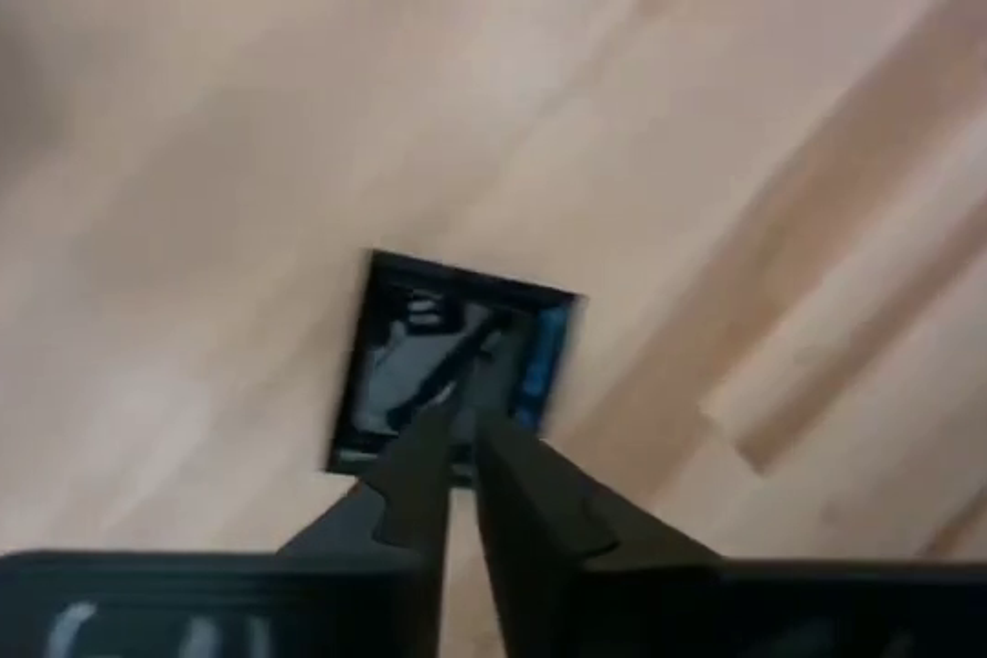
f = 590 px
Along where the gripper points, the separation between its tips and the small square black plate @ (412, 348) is 7 centimetres.
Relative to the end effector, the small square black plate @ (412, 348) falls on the left.
